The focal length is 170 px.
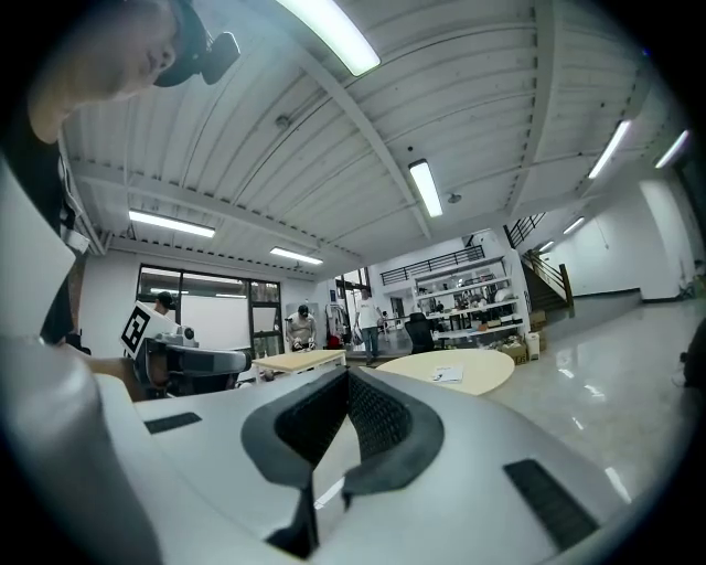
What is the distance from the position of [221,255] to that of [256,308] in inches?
63.45

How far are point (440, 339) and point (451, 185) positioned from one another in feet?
8.158

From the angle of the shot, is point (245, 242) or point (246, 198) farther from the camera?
point (245, 242)

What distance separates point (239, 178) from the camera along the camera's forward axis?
4.953 ft

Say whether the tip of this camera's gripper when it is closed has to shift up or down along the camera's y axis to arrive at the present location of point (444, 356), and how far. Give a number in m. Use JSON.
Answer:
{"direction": "down", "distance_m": 0.545}

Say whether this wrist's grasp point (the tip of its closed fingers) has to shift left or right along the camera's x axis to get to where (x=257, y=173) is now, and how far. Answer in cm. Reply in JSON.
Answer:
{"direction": "left", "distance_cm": 103.3}

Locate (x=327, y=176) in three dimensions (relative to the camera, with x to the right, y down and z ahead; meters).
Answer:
(-0.274, -1.318, 1.780)

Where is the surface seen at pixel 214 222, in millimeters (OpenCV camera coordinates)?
(-2111, -985, 2079)

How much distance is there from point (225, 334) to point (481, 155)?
228.66 inches

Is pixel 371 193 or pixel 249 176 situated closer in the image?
pixel 249 176

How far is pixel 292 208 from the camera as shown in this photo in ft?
7.351

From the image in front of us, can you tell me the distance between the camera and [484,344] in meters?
2.514

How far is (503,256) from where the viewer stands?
236.6cm

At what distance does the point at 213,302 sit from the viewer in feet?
10.870

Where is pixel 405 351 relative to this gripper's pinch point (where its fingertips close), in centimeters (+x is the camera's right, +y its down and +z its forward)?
(132.0, 151.3, 356.2)

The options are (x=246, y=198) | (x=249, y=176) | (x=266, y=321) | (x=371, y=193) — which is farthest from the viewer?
(x=266, y=321)

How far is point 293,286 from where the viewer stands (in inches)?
193.45

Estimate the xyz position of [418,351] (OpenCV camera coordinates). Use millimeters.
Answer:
(1101, 1060, 2447)

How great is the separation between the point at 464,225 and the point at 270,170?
3791 mm

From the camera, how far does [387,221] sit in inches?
116.44

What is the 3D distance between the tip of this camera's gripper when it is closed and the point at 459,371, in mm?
1115

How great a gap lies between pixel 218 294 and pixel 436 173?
16.189 feet

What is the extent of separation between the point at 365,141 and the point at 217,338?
4.655 m

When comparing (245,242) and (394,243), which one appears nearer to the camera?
(245,242)

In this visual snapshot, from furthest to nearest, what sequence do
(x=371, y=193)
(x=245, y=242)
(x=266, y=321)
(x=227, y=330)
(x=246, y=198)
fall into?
(x=266, y=321) > (x=227, y=330) > (x=245, y=242) > (x=371, y=193) > (x=246, y=198)

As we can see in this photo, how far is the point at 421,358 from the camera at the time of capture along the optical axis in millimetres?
1325

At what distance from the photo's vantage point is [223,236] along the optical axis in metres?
2.501
